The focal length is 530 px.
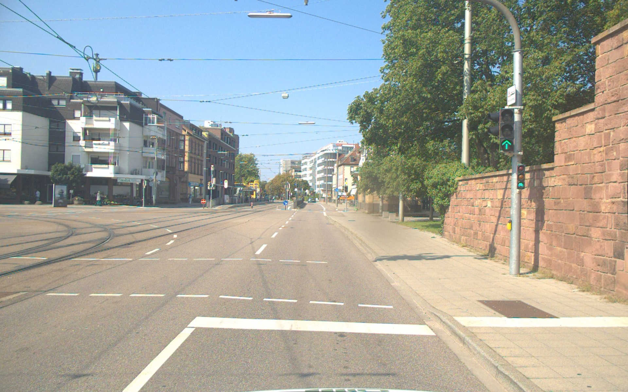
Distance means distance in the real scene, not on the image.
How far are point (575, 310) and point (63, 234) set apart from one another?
19.0m

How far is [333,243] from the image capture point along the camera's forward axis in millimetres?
17949

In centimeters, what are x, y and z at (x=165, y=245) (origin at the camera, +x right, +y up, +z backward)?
(-485, -159, -1674)

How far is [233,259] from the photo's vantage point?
12.6m

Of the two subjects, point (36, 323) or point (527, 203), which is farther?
point (527, 203)

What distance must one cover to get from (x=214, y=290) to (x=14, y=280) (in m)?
3.91

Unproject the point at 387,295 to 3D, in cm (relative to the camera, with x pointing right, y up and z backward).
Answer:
(110, -159, -858)

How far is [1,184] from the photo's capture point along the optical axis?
57193 millimetres

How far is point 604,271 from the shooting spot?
27.3 ft

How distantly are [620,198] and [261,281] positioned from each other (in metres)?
5.98

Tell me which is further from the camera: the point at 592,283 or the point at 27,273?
the point at 27,273

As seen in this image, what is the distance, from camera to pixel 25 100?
60.5m

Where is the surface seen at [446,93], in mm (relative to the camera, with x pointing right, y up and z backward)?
(5251, 3897, -21689)

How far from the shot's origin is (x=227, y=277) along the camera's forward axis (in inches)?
387

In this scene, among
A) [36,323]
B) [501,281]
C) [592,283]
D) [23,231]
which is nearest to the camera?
[36,323]

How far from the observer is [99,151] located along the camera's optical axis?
6449cm

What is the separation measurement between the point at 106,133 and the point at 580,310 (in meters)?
67.1

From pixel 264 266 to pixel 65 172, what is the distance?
5674 cm

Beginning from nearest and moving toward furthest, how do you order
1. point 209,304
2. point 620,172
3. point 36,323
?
point 36,323
point 209,304
point 620,172

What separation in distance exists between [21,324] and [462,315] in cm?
535

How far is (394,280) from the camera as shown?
10287 millimetres

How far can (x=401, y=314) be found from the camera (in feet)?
23.6
